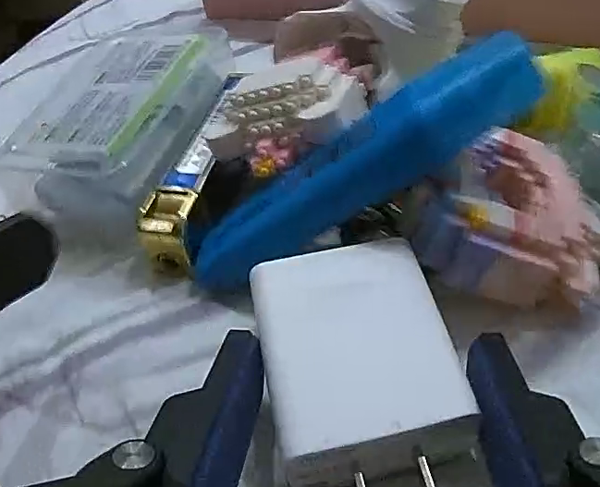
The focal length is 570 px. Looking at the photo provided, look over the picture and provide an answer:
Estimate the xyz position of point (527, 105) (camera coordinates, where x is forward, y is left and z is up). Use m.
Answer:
(0.120, -0.051, 0.031)

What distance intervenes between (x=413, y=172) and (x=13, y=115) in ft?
0.674

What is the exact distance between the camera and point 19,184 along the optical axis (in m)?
0.181

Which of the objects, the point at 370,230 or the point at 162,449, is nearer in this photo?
the point at 162,449

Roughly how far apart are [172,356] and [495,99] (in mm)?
99

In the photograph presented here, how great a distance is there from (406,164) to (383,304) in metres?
0.033

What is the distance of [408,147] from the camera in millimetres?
124

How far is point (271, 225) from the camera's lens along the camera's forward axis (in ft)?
0.458

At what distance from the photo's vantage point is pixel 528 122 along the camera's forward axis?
17.5cm

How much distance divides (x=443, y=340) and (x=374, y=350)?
1.4cm

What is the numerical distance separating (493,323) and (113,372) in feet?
0.315

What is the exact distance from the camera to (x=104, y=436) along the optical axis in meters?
0.127

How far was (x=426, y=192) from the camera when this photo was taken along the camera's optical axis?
5.08 inches

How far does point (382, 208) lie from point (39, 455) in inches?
4.18

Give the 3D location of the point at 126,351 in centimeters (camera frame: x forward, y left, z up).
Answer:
(14.4, 4.6, -2.9)

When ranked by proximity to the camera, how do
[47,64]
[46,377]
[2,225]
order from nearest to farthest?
[2,225]
[46,377]
[47,64]

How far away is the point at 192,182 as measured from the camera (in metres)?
0.161

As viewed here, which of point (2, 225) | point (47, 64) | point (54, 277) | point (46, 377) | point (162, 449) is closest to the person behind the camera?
point (162, 449)

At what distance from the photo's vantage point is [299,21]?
0.595ft

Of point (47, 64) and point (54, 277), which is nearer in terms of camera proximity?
point (54, 277)

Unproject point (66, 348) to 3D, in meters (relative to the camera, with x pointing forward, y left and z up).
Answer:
(0.147, 0.065, -0.029)

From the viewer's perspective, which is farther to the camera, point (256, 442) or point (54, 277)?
point (54, 277)

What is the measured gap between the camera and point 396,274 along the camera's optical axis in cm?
12.1
